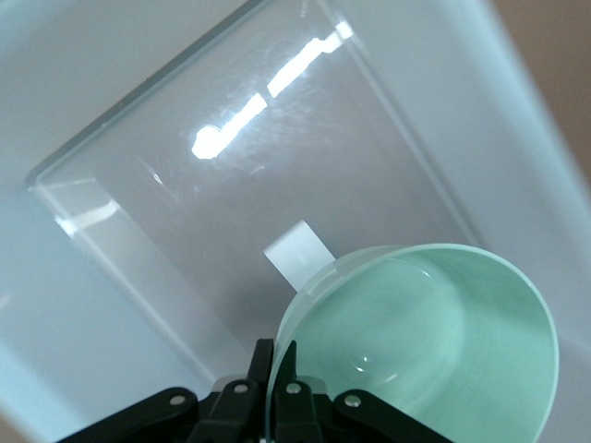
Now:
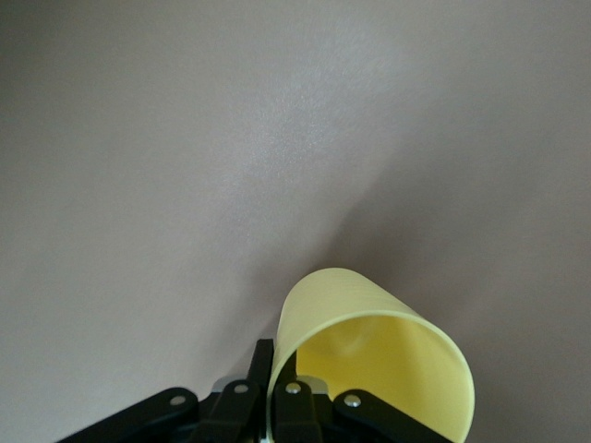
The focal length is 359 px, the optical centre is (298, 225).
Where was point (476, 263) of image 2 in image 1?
out of view
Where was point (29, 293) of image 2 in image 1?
out of view
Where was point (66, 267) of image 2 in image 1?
out of view
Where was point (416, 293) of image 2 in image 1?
out of view
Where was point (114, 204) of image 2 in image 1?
out of view
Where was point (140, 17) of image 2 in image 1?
out of view
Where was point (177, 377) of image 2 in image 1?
out of view
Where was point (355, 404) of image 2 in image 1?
on the gripper
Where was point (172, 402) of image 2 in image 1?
on the gripper
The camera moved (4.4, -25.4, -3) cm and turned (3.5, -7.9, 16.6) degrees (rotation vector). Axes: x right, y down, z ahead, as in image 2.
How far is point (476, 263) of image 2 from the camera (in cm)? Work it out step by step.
Match in image 1: out of view, so can't triangulate
Depth by eye ≈ 23.1 cm
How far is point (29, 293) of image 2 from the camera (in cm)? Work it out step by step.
Match in image 1: out of view, so can't triangulate
Depth by eye ≈ 24.5 cm
